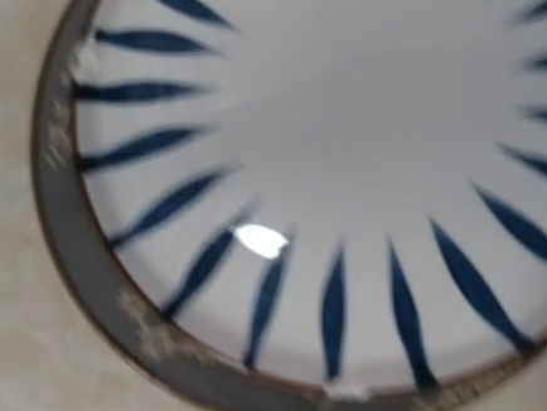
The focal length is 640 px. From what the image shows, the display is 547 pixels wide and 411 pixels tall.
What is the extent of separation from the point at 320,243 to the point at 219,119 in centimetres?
5.8

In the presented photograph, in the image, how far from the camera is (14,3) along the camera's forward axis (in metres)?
0.262

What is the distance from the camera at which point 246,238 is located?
0.216 metres

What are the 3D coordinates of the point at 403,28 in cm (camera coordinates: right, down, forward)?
(4.6, -6.3, 22.0)

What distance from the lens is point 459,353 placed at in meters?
0.195

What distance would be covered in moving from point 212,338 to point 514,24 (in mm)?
148

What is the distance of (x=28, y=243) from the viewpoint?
0.245 metres

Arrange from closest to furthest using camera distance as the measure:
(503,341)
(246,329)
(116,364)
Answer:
(503,341) → (246,329) → (116,364)

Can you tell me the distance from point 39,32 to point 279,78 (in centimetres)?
10.9

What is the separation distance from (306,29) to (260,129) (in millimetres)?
40

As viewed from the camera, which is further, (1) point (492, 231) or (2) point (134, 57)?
(2) point (134, 57)

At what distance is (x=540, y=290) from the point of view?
0.620ft

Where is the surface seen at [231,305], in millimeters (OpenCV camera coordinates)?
(-14, 34, 215)

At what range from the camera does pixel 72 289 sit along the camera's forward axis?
217 mm

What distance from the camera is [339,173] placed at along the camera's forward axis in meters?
0.221

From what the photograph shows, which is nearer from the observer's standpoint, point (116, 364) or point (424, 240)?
point (424, 240)

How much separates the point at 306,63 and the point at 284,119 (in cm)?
2.2

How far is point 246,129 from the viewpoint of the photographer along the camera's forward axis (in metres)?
0.226

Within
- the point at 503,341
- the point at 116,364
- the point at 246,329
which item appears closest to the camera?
the point at 503,341

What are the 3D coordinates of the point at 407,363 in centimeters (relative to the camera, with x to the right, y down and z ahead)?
(4.2, 5.0, 19.9)

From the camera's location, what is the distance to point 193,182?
0.732 feet

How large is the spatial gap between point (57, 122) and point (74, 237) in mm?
43
